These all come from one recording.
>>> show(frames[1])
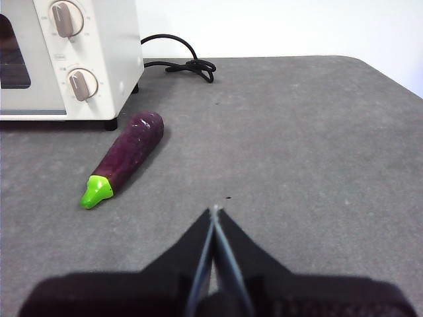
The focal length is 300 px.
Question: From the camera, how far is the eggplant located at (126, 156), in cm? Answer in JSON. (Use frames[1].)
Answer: {"value_cm": 33}

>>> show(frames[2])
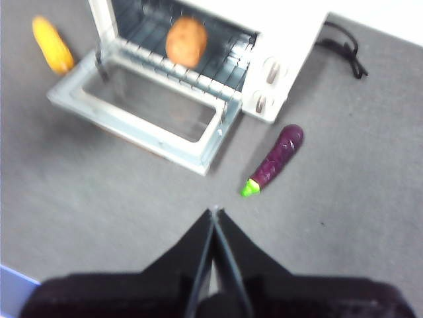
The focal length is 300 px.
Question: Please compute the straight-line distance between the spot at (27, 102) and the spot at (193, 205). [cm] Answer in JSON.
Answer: {"value_cm": 35}

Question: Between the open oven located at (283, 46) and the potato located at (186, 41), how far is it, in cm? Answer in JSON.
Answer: {"value_cm": 15}

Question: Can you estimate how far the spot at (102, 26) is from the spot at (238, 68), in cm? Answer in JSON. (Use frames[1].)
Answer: {"value_cm": 38}

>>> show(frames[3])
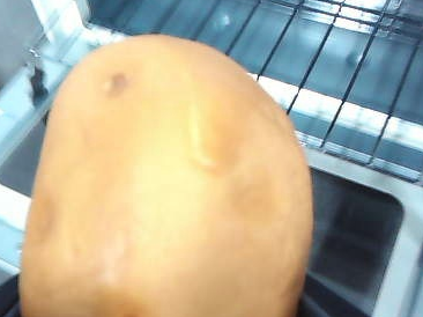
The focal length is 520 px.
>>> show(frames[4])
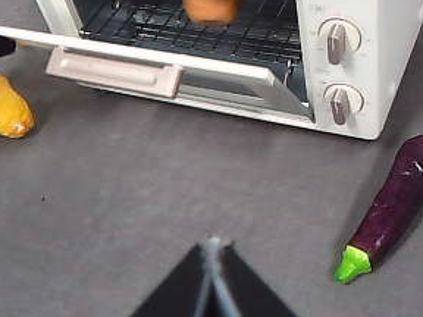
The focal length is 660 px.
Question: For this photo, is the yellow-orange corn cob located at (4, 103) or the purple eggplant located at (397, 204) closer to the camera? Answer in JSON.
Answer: {"value": "purple eggplant"}

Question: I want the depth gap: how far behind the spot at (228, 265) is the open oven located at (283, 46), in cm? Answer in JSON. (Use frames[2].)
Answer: {"value_cm": 32}

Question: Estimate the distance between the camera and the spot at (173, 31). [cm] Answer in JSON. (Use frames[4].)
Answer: {"value_cm": 73}

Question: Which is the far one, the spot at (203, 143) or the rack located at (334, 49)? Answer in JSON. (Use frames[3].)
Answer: {"value": "rack located at (334, 49)"}

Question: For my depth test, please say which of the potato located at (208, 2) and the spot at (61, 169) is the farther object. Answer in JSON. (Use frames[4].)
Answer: {"value": "spot at (61, 169)"}

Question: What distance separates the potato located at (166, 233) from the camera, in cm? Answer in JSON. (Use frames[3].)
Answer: {"value_cm": 8}

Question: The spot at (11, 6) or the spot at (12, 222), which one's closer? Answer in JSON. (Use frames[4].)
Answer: {"value": "spot at (12, 222)"}

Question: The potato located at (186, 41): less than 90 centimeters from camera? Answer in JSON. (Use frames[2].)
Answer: {"value": true}

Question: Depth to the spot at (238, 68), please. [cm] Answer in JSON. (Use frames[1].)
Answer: {"value_cm": 68}

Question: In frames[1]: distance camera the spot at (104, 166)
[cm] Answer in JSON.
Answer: {"value_cm": 31}

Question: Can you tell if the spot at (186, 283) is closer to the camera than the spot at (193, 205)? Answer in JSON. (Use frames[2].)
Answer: {"value": true}

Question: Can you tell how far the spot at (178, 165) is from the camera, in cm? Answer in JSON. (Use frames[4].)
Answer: {"value_cm": 70}

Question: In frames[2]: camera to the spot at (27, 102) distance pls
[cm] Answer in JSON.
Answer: {"value_cm": 54}

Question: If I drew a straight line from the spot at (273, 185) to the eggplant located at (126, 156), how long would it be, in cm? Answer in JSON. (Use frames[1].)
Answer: {"value_cm": 17}

